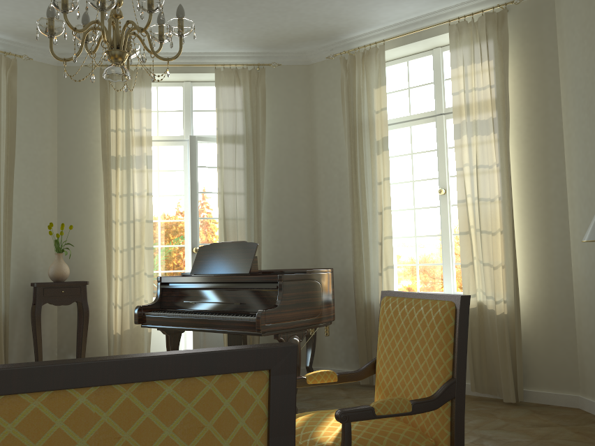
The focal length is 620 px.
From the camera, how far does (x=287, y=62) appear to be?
275 inches

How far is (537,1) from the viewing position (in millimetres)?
5415

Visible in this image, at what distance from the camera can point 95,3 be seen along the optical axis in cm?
261

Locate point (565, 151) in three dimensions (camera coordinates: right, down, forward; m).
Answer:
(2.24, -0.60, 5.22)

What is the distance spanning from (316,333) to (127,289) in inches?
80.2

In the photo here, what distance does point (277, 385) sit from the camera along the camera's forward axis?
3.62 feet

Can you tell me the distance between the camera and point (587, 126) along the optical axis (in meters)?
4.88

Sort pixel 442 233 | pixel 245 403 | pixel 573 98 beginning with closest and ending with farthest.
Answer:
pixel 245 403, pixel 573 98, pixel 442 233

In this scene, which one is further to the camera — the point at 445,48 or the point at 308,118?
the point at 308,118

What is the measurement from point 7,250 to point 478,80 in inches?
188

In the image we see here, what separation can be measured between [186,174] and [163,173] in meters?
0.27

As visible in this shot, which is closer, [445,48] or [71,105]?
[445,48]

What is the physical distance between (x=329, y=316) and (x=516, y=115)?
2430 mm

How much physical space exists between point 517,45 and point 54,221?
4961mm

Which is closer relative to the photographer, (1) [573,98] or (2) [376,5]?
(1) [573,98]

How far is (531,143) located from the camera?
5.41 m

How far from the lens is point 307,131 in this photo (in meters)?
6.98

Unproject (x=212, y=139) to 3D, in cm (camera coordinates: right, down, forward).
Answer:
(-96, -94, 698)

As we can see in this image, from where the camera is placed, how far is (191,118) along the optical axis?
717 centimetres

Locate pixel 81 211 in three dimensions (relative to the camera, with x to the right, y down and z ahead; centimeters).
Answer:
(-235, -13, 669)

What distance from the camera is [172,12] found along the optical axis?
18.8 ft

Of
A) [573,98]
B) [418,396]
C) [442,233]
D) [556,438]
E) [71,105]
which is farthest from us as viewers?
[71,105]

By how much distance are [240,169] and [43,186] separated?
2.11 meters
